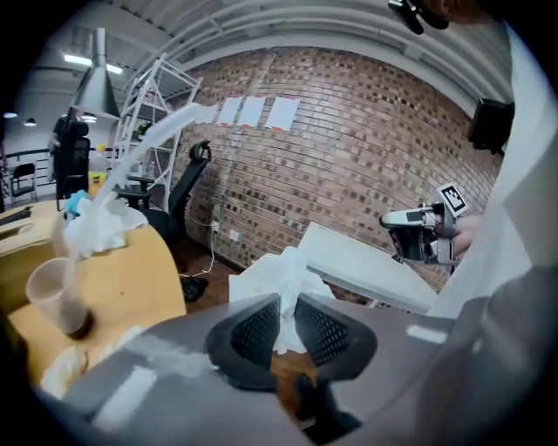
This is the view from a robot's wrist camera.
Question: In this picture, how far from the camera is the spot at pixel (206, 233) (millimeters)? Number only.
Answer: 1324

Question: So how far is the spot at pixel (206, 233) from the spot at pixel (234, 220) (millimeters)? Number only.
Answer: 430

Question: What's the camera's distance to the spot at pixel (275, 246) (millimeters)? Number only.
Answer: 1116

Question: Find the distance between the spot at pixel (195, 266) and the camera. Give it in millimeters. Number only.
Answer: 1131

